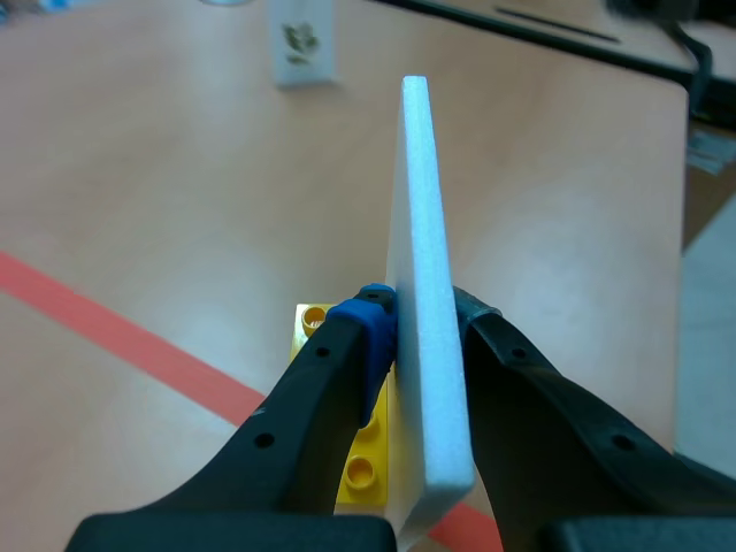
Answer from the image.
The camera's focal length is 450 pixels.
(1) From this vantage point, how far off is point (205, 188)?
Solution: 0.344 metres
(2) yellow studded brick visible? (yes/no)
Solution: yes
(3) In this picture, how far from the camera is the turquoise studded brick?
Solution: turquoise studded brick not found
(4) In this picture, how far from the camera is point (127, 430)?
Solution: 0.217 metres
